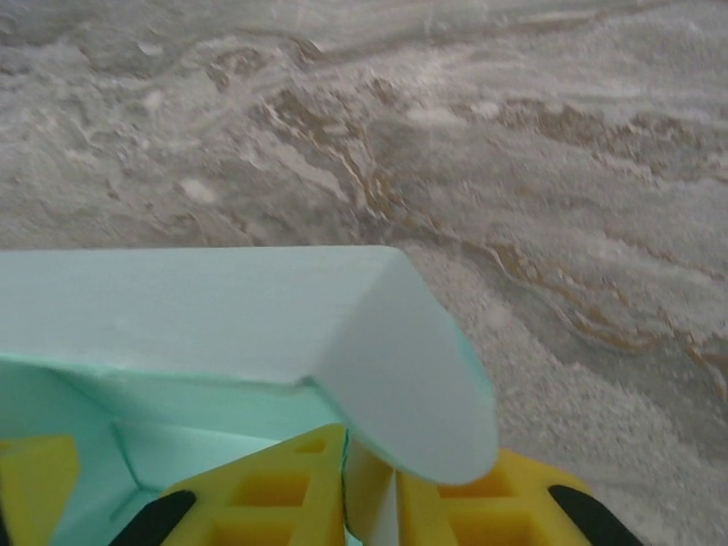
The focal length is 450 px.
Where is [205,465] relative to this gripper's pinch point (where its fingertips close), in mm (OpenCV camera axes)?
(-62, 38, 75)

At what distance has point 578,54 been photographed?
27.7 centimetres

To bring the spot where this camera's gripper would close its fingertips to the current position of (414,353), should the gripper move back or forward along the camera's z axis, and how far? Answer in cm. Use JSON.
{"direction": "back", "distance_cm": 2.2}

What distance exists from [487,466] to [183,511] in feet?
0.147

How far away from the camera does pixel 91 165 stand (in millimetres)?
319

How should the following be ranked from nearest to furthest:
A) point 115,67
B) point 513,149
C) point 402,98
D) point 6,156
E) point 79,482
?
1. point 79,482
2. point 513,149
3. point 402,98
4. point 6,156
5. point 115,67

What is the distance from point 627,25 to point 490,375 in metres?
0.246

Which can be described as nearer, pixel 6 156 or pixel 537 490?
pixel 537 490

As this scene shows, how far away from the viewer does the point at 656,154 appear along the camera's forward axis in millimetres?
233

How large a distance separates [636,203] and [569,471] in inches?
5.33

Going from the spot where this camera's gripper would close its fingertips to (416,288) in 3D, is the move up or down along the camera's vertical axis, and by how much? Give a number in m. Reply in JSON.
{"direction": "up", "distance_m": 0.033}

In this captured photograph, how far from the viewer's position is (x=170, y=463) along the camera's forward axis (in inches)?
6.80

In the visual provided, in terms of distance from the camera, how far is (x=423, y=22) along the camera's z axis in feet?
1.052

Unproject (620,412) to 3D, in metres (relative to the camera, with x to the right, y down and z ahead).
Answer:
(0.105, 0.057, 0.181)

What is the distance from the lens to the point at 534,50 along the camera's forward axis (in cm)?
28.5

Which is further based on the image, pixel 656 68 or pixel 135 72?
pixel 135 72

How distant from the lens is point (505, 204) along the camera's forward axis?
0.777ft

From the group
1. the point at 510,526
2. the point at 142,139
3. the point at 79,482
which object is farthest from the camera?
the point at 142,139

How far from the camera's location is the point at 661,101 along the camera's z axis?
0.248 m

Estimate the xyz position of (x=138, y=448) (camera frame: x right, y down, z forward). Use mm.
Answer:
(-91, 70, 175)

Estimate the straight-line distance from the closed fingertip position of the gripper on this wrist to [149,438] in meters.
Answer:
0.120

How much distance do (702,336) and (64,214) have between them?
374 mm

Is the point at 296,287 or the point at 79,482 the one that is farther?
the point at 79,482

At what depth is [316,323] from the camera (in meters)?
0.062

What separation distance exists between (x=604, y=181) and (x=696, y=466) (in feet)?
0.452

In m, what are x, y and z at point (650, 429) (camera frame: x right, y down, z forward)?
(0.114, 0.062, 0.176)
